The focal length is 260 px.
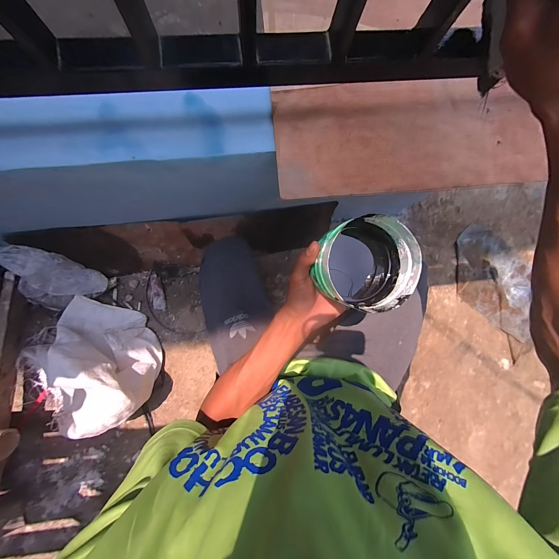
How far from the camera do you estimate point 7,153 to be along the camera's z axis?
1.111 ft

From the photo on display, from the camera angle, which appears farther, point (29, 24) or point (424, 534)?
point (29, 24)

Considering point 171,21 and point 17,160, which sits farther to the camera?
point 171,21

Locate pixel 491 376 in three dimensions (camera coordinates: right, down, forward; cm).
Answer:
(74.3, 34.2, 91.5)

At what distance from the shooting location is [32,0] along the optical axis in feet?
2.92

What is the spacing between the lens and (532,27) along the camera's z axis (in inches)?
7.38

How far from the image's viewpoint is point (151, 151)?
1.196 feet

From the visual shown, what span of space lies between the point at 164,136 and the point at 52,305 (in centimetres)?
64.4

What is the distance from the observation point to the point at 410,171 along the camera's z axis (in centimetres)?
39.3

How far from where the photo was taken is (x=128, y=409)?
0.63 meters

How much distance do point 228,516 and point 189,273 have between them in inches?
26.82

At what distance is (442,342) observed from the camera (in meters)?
0.89

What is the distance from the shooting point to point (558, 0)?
0.17m

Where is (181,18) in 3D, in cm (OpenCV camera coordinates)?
(-37.7, -99.7, 99.4)

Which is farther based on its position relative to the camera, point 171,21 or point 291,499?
point 171,21

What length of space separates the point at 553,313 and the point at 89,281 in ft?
3.03

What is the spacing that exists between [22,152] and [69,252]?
0.37 metres

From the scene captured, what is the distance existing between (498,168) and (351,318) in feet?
1.19

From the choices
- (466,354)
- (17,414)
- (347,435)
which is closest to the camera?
(347,435)

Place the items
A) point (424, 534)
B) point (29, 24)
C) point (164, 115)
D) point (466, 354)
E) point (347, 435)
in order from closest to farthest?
1. point (424, 534)
2. point (29, 24)
3. point (347, 435)
4. point (164, 115)
5. point (466, 354)

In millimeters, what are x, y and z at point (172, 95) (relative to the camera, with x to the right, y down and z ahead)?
(-150, -256, 361)

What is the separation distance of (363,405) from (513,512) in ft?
0.55

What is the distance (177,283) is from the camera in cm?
80.4
